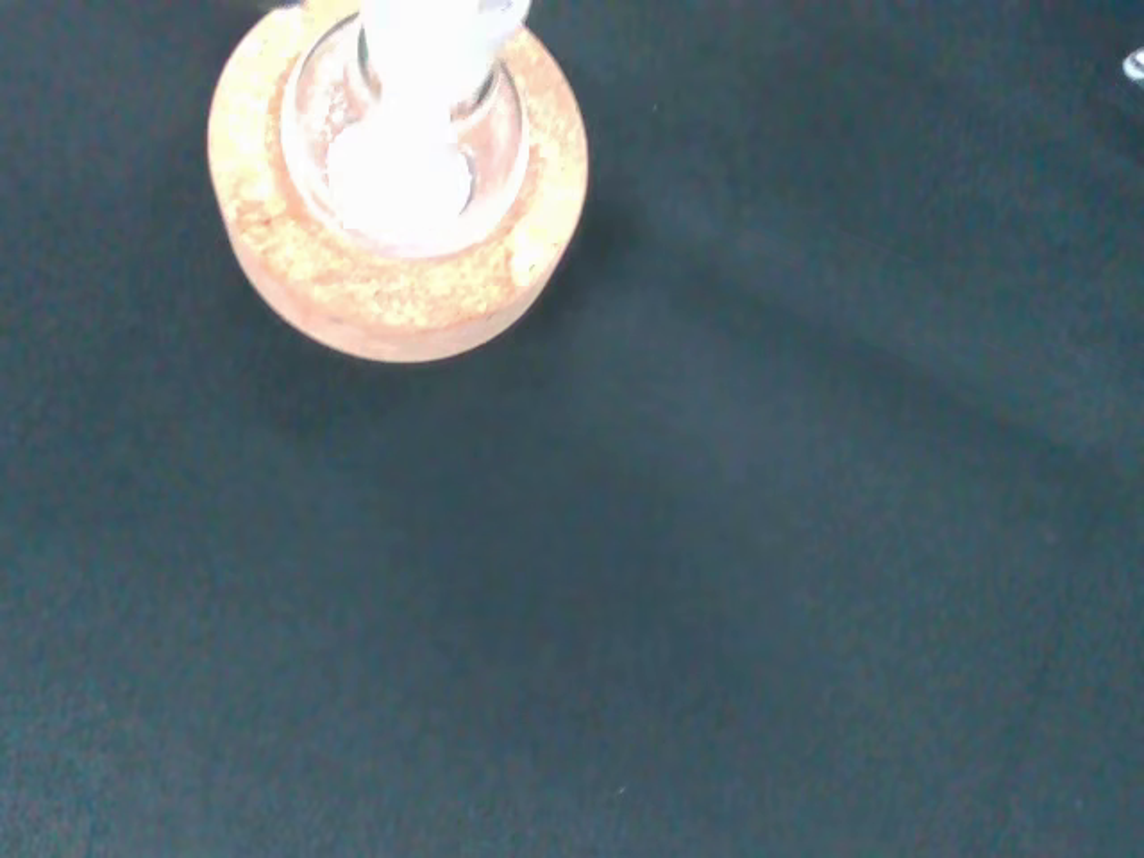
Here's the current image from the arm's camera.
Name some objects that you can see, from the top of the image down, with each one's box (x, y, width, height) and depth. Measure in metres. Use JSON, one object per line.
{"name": "round cork stand", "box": [207, 0, 381, 363], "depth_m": 0.224}
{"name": "clear glass flask", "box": [281, 0, 248, 259], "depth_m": 0.212}

